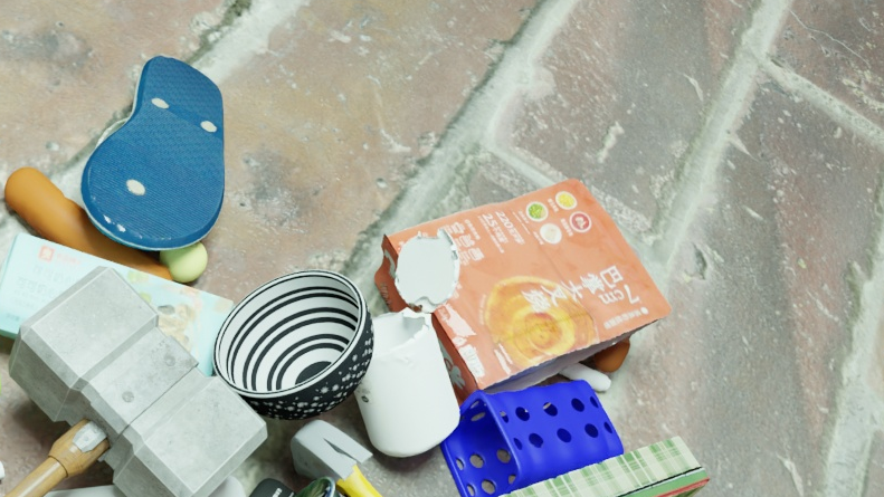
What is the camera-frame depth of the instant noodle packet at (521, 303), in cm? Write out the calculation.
Opposite edges: (391, 310), (602, 205)
Real size across the view ≈ 20.9 cm
Size in pixels = √((602 - 391)² + (310 - 205)²) = 236 px
Focal length ≈ 1030 px
Depth = focal length × real size / size in pixels = 1030 × 20.9 / 236 = 91.2 cm
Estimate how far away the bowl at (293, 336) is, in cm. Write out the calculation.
Opposite edges: (214, 346), (374, 346)
Real size across the view ≈ 11.9 cm
Size in pixels = 374 - 214 = 160 px
Depth = focal length × real size / size in pixels = 1030 × 11.9 / 160 = 76.6 cm
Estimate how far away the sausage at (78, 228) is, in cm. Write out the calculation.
Opposite edges: (21, 167), (169, 279)
Real size across the view ≈ 15.3 cm
Size in pixels = √((169 - 21)² + (279 - 167)²) = 186 px
Depth = focal length × real size / size in pixels = 1030 × 15.3 / 186 = 84.7 cm
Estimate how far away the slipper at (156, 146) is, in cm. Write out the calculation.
Opposite edges: (154, 56), (154, 251)
Real size across the view ≈ 17.1 cm
Size in pixels = 251 - 56 = 195 px
Depth = focal length × real size / size in pixels = 1030 × 17.1 / 195 = 90.3 cm
